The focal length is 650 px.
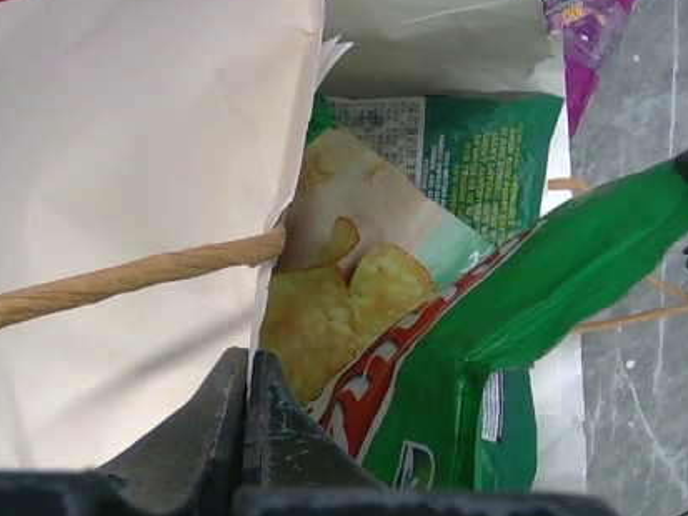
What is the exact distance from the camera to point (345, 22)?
0.803 feet

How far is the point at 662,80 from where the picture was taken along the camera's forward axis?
0.51m

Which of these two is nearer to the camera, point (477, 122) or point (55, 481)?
point (55, 481)

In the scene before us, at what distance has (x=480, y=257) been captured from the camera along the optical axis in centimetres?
28.4

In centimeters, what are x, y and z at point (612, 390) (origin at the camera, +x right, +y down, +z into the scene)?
(20.1, 10.0, 50.8)

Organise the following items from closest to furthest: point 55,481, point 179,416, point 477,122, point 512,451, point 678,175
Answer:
point 55,481, point 179,416, point 678,175, point 512,451, point 477,122

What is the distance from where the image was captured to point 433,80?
0.29 m

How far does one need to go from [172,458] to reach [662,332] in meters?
0.51

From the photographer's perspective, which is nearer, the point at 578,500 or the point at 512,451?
the point at 578,500

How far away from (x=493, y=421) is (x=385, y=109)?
0.475ft

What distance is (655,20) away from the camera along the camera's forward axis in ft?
1.66

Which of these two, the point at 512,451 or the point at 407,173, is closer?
the point at 512,451

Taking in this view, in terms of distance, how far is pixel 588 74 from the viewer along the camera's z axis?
42.5 centimetres

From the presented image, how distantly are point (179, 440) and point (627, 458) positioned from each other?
1.658ft

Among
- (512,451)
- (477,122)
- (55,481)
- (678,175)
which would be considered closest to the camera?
(55,481)

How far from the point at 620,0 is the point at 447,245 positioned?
25.6cm

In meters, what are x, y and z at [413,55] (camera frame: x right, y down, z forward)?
(0.027, -0.081, 0.269)

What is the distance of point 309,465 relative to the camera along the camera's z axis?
0.08 m

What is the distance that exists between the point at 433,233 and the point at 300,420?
18.9 centimetres

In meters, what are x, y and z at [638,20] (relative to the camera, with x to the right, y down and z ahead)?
(0.213, -0.172, 0.502)

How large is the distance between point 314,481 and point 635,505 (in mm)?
526

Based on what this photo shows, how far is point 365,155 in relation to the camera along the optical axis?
28.7cm

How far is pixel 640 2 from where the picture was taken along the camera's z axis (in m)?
0.50
